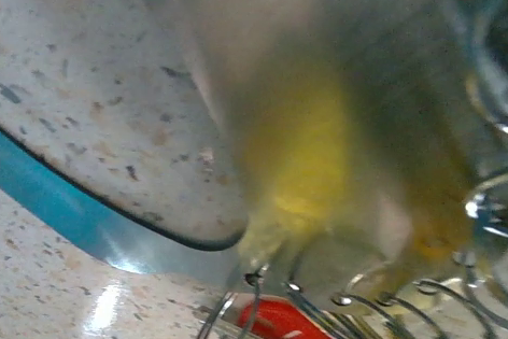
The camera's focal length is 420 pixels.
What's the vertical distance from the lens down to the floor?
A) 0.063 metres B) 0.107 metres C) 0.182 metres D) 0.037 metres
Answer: A
